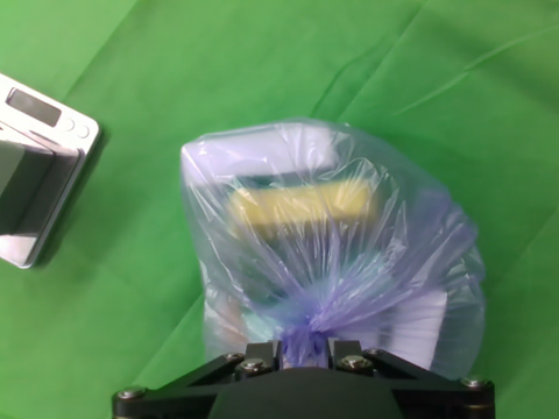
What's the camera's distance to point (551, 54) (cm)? 39.7 cm
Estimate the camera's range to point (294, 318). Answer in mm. 310 mm
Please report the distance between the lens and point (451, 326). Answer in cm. 34.2 cm
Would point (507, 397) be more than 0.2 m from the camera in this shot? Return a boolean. true
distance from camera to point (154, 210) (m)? 0.420 m
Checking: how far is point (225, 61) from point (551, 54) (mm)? 254 mm
